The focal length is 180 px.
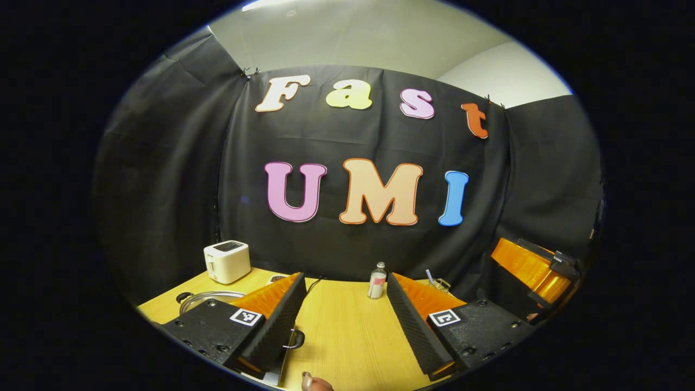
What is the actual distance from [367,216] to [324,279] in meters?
0.39

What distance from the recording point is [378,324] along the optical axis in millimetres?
422

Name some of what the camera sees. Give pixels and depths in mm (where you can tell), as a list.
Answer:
- pot (209, 296)
- cable (318, 279)
- small bottle (377, 281): 573 mm
- white toaster (227, 262): 520 mm

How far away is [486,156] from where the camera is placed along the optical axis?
65.7cm

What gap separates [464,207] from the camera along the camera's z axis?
0.69 metres

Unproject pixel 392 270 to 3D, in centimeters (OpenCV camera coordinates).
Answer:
(21.3, 37.6, 74.2)

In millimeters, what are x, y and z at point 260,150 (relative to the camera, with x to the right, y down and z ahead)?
(-418, -277, 740)

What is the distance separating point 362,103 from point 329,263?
85.8 cm

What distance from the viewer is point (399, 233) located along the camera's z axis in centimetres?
72.1

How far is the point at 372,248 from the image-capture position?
2.409ft

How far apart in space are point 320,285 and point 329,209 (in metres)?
0.39

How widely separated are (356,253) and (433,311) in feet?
2.27

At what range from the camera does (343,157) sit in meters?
0.72

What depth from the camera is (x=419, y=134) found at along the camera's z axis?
2.273 feet

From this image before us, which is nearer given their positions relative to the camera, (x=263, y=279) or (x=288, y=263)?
(x=263, y=279)

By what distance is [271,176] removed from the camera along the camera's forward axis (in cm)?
74.6
